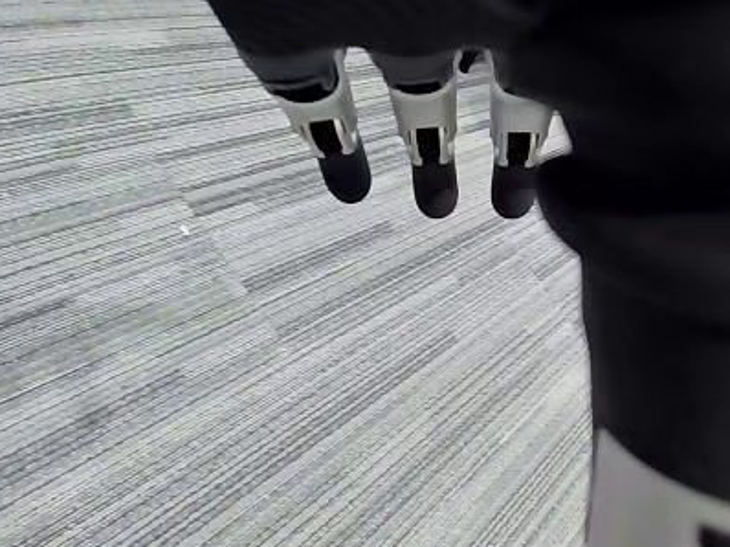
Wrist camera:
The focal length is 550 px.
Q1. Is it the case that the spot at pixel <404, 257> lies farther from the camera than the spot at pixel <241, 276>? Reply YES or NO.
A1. YES

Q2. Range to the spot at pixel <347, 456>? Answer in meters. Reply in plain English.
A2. Roughly 0.554 m from the viewpoint.

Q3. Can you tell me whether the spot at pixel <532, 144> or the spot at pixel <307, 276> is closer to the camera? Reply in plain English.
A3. The spot at pixel <532, 144> is closer.

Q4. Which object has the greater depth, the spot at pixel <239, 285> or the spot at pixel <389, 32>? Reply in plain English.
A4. the spot at pixel <239, 285>

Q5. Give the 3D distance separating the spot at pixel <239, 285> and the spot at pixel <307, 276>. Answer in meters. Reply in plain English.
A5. About 0.074 m apart.

